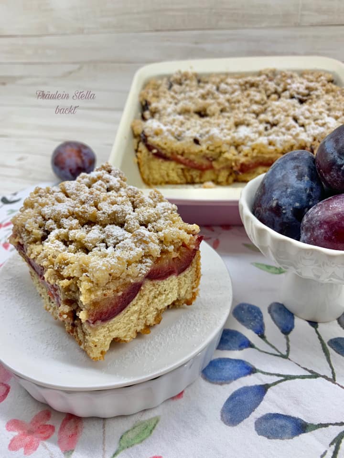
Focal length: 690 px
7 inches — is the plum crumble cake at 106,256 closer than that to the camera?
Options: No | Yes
No
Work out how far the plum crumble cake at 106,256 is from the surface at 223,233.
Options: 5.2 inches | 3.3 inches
5.2 inches
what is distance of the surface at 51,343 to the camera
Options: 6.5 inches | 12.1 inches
12.1 inches
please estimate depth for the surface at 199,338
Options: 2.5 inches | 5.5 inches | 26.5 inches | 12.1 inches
12.1 inches
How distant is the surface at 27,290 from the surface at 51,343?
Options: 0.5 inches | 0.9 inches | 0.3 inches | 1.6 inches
1.6 inches
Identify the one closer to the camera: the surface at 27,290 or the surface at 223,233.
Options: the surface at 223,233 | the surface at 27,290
the surface at 27,290
